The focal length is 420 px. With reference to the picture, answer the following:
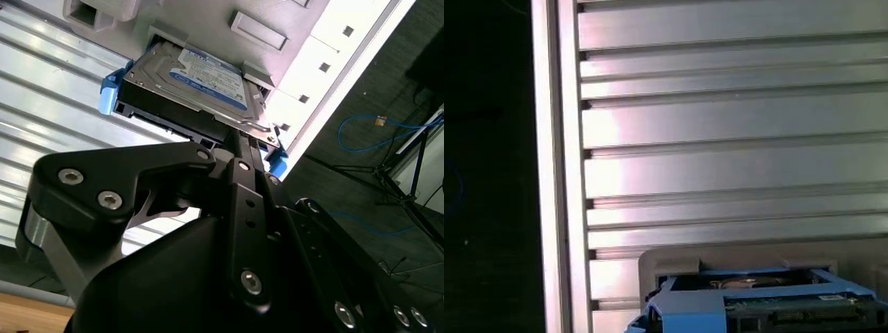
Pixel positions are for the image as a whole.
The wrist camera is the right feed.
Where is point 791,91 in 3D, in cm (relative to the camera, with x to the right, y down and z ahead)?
(9.9, -5.9, 33.0)

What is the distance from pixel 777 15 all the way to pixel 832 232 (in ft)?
0.583

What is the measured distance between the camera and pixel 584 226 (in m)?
0.335

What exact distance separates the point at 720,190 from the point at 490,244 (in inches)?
39.52

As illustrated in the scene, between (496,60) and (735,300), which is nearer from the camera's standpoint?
(735,300)

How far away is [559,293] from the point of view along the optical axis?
0.329 metres

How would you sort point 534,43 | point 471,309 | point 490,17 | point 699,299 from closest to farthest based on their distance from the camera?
point 699,299
point 534,43
point 471,309
point 490,17

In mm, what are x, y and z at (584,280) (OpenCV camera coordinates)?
(-63, 90, 328)

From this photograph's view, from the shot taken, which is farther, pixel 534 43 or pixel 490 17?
pixel 490 17

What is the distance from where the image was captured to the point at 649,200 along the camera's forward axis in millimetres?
332

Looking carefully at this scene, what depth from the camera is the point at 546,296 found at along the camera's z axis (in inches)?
12.97

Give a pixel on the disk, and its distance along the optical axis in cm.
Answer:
[766,313], 16.8 cm

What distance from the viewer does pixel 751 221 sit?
322mm

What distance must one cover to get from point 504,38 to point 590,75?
997 mm

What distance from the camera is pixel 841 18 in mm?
332

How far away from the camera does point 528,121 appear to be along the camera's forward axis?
3.894ft

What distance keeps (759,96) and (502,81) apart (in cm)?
103.5

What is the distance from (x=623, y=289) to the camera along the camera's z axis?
326mm
